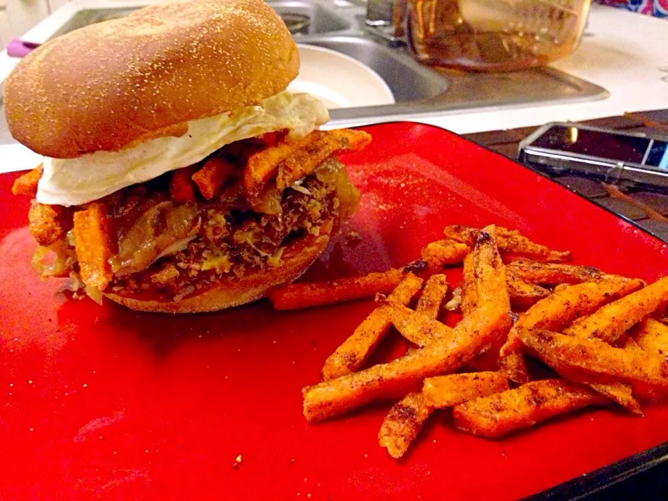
* **the sweet potato fry located at 406,368 grasp width:** 1.1 centimeters
* **camera-to-sweet potato fry located at 406,368 distance:** 26.0 centimeters
* **the hamburger bun located at 242,284 distance to camera:** 30.4 centimeters
